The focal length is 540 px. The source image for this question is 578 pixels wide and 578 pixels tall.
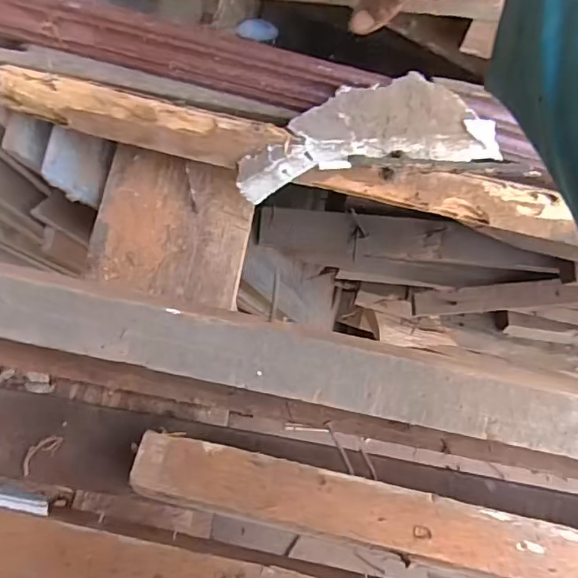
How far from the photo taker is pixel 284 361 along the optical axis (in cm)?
32.5

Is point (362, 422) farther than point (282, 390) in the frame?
Yes

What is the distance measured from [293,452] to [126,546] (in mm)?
128

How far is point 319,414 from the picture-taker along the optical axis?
1.263 ft

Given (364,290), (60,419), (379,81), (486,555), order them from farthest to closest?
(364,290) > (379,81) > (60,419) > (486,555)

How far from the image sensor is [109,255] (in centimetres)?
44.8

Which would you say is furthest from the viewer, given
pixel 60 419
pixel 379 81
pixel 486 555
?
pixel 379 81

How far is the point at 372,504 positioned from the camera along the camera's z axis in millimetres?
321

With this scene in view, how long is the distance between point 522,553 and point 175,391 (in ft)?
0.802

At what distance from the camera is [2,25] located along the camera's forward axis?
0.419m

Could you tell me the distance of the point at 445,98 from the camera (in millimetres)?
421

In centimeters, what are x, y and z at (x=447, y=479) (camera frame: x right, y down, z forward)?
(11.2, 13.5, 38.0)

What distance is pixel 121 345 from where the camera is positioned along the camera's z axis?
1.078ft

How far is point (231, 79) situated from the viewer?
42.7cm

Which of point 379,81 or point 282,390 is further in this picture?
point 379,81

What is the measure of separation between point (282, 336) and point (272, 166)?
0.144 metres

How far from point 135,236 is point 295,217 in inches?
14.79

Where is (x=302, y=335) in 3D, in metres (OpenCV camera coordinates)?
(0.008, 0.028, 0.326)

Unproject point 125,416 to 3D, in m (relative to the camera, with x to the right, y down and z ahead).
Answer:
(-0.118, 0.091, 0.385)

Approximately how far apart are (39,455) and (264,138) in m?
0.277

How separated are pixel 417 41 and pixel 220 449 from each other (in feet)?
1.508

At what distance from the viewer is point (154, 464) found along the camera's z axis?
1.050ft

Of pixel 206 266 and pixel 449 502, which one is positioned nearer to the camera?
pixel 449 502
